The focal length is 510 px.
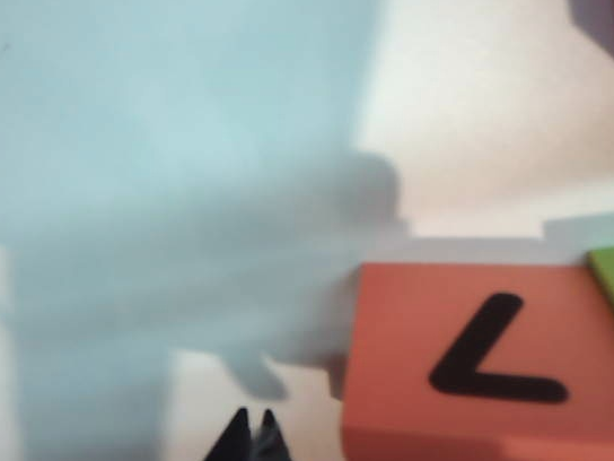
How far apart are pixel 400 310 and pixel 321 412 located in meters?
0.060

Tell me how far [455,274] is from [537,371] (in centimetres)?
3.3

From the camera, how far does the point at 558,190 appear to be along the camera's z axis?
0.111 metres

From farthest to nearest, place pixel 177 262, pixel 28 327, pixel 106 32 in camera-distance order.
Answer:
pixel 28 327 > pixel 177 262 > pixel 106 32

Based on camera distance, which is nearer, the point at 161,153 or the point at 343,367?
the point at 161,153

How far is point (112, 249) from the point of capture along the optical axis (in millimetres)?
139

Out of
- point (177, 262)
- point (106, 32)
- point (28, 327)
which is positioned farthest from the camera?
point (28, 327)

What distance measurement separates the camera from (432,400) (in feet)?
0.287

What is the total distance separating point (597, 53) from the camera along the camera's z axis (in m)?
0.098

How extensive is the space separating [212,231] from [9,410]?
0.369 ft

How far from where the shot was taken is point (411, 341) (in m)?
0.101

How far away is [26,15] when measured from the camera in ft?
0.370

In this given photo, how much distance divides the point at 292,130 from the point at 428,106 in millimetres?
30

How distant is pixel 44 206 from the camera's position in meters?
0.136

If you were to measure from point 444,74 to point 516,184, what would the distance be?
0.096 feet

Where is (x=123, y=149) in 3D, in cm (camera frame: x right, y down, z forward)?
(-4.5, -2.0, 12.4)

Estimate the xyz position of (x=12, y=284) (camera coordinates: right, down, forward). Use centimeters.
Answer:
(-8.6, 1.6, 15.1)

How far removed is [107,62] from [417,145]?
0.234 feet

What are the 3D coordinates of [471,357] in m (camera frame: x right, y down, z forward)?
(0.030, 0.023, 0.095)

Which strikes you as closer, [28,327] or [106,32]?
[106,32]

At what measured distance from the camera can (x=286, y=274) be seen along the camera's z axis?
13.3 centimetres

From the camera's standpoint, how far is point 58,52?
116 mm

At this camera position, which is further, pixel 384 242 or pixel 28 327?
pixel 28 327
